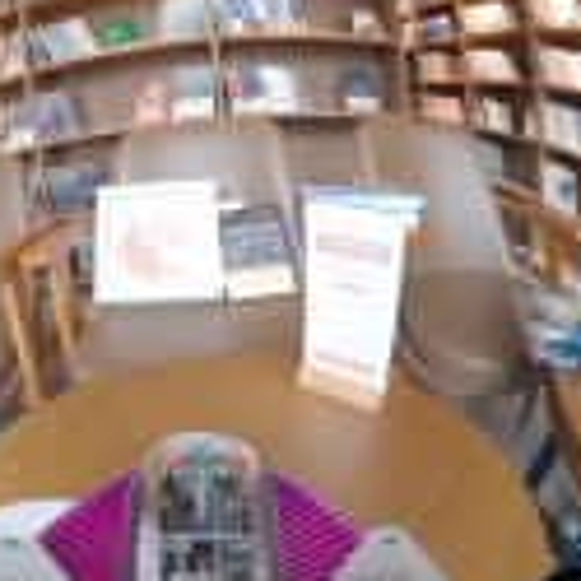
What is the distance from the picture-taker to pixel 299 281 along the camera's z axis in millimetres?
978

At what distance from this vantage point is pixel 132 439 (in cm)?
39.2

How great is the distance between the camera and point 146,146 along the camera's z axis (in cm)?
97.9

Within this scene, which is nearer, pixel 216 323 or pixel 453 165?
pixel 216 323

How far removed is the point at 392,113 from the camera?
1938mm

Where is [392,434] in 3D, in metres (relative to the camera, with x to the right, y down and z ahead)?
(0.116, 0.151, 0.413)

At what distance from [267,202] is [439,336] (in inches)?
20.79

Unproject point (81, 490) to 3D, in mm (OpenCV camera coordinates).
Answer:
(-194, 193, 319)

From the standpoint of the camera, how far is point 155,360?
700 millimetres

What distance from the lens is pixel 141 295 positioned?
90.3 cm

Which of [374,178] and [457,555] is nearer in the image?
[457,555]

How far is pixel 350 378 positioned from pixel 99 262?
686 mm

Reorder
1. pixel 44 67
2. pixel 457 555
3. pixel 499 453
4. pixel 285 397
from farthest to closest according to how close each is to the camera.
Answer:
1. pixel 44 67
2. pixel 285 397
3. pixel 499 453
4. pixel 457 555

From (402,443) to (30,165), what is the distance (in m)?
2.23

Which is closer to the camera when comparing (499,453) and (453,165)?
(499,453)

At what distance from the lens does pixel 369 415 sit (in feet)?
1.45

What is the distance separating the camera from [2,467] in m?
0.33

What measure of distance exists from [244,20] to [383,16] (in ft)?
2.41

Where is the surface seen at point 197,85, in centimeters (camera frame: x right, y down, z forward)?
(-37.5, -93.5, 164.9)

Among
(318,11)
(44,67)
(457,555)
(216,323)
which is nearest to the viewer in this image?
(457,555)

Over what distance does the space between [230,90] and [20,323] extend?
1391 mm

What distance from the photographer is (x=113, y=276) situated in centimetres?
89.8

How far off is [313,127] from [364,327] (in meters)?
1.84
